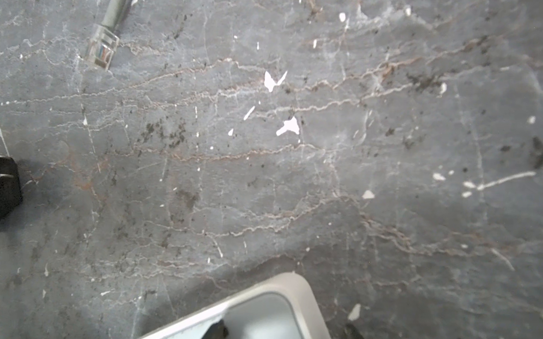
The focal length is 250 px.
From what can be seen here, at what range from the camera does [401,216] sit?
0.10 meters

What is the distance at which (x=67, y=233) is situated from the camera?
16.4 cm

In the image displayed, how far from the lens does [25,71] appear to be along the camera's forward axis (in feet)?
0.67

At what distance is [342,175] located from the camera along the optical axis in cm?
10.8

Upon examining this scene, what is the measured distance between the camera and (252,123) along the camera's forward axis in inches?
5.02

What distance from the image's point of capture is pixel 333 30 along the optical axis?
120 millimetres

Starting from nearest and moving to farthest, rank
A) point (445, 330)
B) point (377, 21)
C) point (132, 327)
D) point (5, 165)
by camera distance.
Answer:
point (445, 330), point (377, 21), point (132, 327), point (5, 165)

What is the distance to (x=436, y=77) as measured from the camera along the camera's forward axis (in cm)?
10.1

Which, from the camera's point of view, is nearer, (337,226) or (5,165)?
(337,226)

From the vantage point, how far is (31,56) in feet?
0.67

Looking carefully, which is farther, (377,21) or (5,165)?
(5,165)

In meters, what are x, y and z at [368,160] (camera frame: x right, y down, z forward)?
(0.041, -0.003, 0.105)

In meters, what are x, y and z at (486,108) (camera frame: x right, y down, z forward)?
(0.081, -0.021, 0.093)

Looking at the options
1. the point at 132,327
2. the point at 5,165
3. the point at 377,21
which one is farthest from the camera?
the point at 5,165

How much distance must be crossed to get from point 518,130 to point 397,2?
68 millimetres

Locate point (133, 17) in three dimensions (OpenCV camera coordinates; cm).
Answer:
(-8.5, -8.7, 17.0)

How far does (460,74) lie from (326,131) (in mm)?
55

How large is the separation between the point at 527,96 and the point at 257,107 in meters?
0.11

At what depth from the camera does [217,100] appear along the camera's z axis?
137 millimetres

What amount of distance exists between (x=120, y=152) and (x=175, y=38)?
0.231 feet

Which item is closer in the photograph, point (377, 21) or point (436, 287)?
point (436, 287)

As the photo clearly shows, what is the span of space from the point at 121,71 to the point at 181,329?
0.479 feet

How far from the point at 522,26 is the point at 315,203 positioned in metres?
0.10
